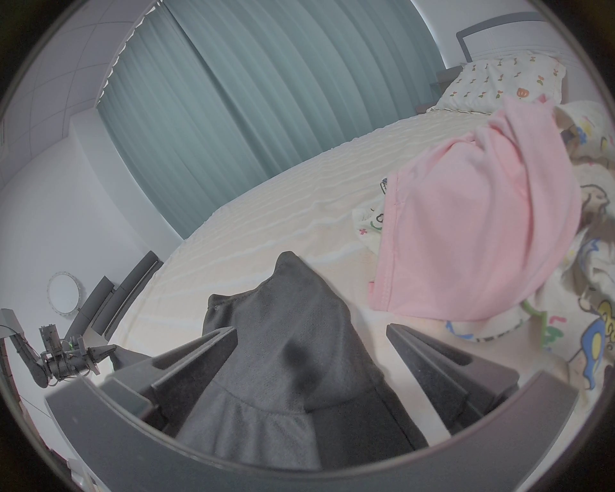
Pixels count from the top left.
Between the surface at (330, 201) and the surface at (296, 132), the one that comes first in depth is the surface at (330, 201).
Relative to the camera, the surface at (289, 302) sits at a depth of 15.2 cm.
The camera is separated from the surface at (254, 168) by 134.6 cm.
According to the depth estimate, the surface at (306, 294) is 14.6 cm from the camera.
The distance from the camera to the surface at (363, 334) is 10.4 cm.
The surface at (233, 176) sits 143.2 cm from the camera.
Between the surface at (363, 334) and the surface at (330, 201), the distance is 23.2 cm.
